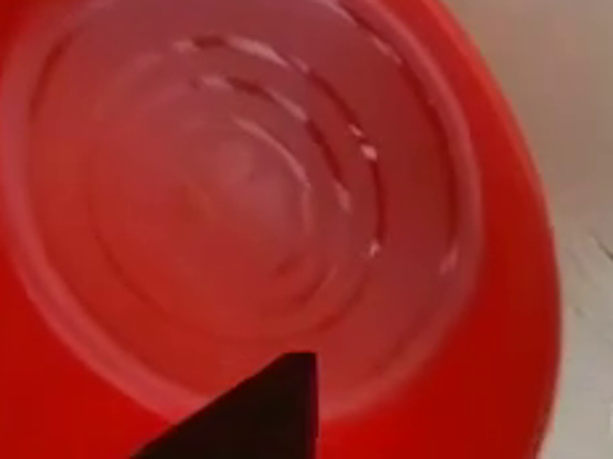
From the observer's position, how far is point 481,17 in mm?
132

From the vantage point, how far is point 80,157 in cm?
16.0

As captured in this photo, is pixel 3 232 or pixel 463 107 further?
pixel 3 232

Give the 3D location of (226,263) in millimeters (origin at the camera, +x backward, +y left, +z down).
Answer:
(-159, 14, 6)

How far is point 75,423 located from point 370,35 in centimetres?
9.0

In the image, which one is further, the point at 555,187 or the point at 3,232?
the point at 3,232

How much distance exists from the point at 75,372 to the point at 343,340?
2.09 inches

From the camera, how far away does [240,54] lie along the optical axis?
145 millimetres

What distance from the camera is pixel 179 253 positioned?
16.1cm

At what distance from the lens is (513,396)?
0.393 ft

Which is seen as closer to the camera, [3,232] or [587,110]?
[587,110]

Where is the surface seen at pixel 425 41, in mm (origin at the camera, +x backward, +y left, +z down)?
(-132, -19, -29)

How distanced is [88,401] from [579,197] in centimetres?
9.9

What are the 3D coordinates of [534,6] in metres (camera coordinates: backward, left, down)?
(-0.129, -0.035, -0.034)

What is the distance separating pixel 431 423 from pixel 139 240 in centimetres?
6.4

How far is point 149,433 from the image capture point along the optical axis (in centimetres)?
16.8

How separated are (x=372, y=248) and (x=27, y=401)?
0.229 ft

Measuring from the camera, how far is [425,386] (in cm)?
14.6

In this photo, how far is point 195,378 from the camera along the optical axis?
16.8 cm

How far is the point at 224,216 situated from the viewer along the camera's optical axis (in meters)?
0.16

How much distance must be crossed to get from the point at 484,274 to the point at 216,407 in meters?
0.07
